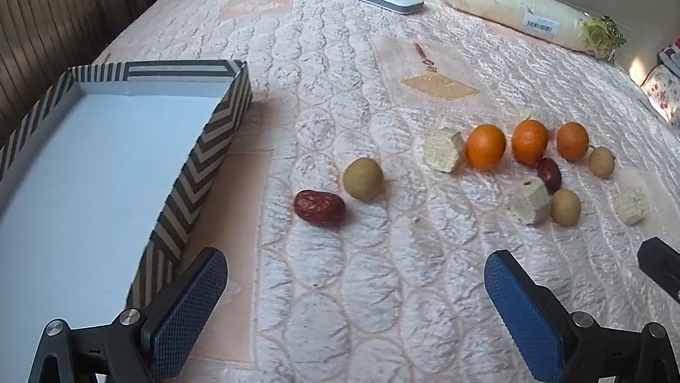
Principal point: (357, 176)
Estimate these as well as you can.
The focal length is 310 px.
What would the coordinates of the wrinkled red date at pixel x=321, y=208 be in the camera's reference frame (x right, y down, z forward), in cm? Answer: -1.7, 2.1, 16.3
